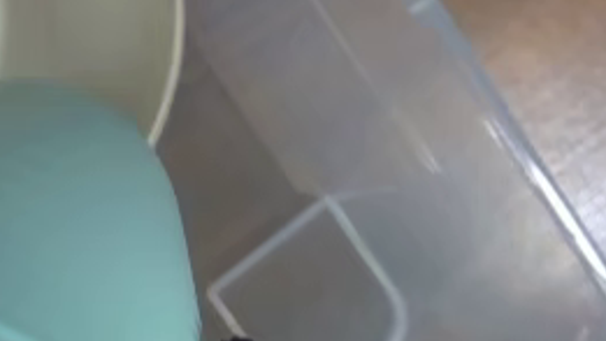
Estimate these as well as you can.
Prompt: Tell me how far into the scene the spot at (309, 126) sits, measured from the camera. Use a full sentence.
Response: The distance between the lens and the spot at (309, 126) is 34.7 cm.

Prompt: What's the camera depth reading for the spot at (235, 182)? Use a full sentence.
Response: From the viewpoint of this photo, the spot at (235, 182) is 33.3 cm away.

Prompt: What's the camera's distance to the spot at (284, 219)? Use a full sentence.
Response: The range from the camera to the spot at (284, 219) is 34.1 cm.

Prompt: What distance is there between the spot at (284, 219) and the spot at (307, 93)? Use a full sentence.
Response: The vector from the spot at (284, 219) to the spot at (307, 93) has a length of 5.8 cm.

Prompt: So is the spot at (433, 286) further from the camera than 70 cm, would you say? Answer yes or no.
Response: no

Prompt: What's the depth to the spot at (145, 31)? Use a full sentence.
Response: From the lens, the spot at (145, 31) is about 24.6 cm away.

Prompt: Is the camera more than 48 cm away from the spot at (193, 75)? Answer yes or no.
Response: no

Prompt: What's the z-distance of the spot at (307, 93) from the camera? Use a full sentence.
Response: The spot at (307, 93) has a depth from the camera of 34.7 cm.

